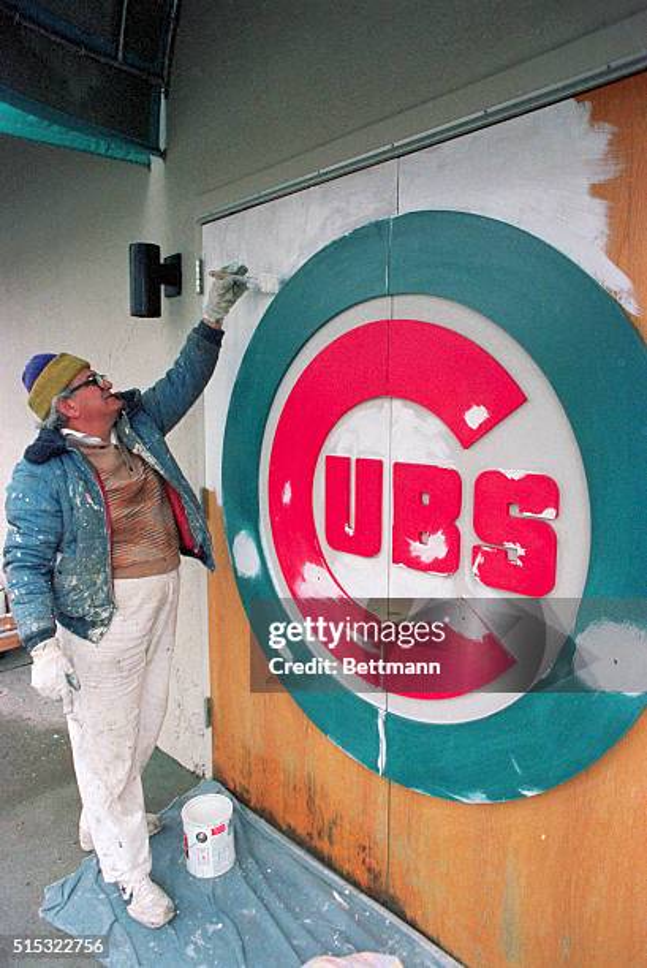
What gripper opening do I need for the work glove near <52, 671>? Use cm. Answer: 11 centimeters.
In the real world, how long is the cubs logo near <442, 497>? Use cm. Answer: 146 centimeters.
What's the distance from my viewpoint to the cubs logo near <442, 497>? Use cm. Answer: 202 centimeters.
